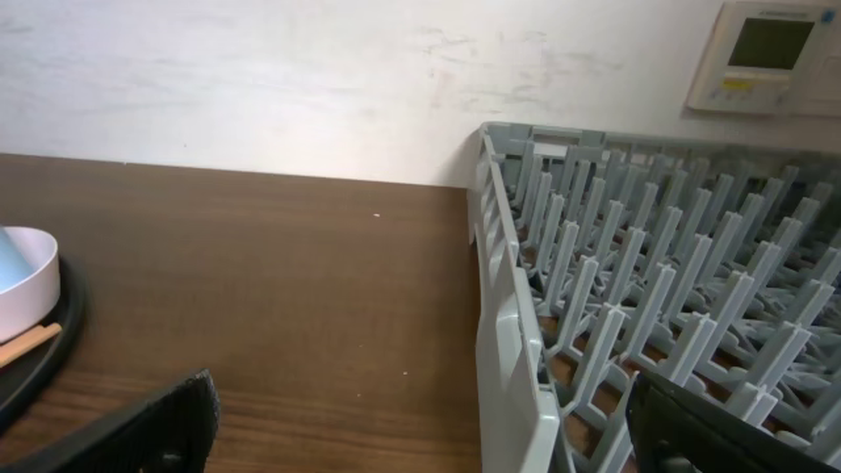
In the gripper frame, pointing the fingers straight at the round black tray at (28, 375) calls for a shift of 10.5 inches to the left and 5.4 inches down.
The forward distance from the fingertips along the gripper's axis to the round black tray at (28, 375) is 5.9 inches.
